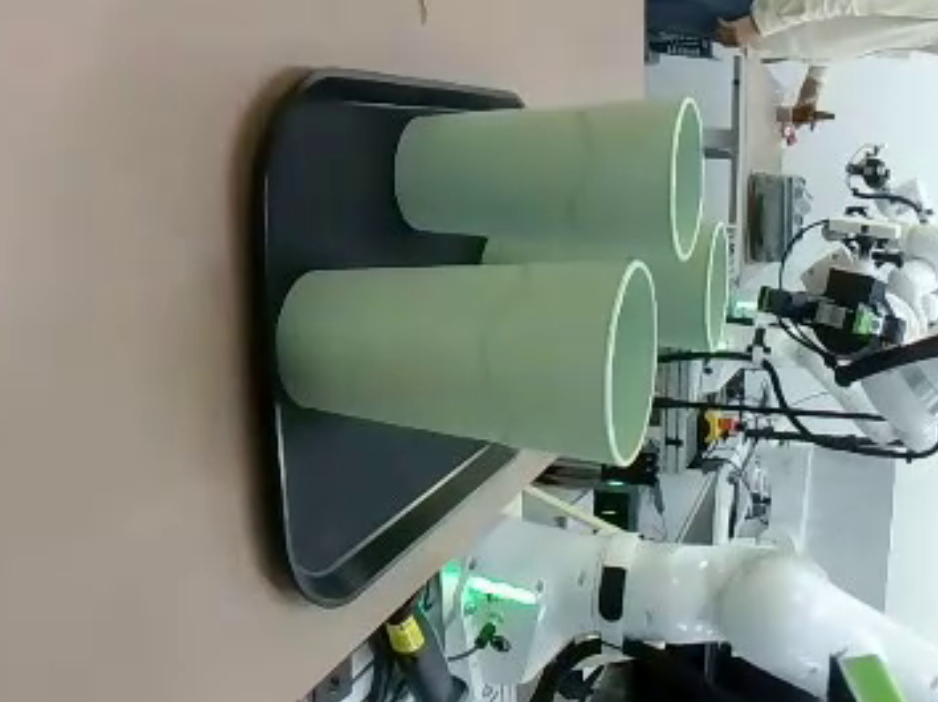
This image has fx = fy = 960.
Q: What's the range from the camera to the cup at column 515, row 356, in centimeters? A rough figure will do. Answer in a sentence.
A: The cup at column 515, row 356 is at a depth of 36 centimeters.
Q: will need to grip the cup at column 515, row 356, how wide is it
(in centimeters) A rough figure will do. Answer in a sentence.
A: To grasp the cup at column 515, row 356, the gripper must open about 7 centimeters.
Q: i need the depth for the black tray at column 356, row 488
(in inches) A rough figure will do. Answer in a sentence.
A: From the viewpoint of this photo, the black tray at column 356, row 488 is 19 inches away.
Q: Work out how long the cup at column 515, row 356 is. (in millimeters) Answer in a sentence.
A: Along its longest axis, the cup at column 515, row 356 measures 163 millimeters.
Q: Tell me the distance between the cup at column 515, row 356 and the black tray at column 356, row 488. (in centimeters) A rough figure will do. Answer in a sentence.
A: The distance from the cup at column 515, row 356 to the black tray at column 356, row 488 is 18 centimeters.
